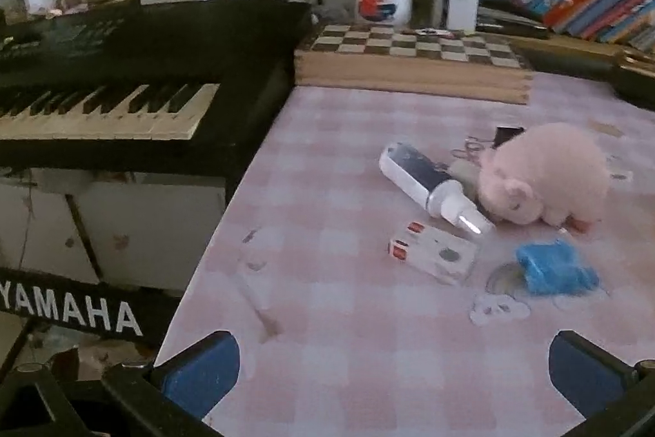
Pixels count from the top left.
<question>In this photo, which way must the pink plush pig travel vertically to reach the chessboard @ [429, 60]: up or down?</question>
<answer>Up.</answer>
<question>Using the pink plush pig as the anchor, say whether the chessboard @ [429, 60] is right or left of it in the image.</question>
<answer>Left.</answer>
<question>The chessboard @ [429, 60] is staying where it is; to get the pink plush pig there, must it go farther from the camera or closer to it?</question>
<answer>Farther.</answer>
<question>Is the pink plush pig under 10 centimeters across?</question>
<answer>Yes.</answer>
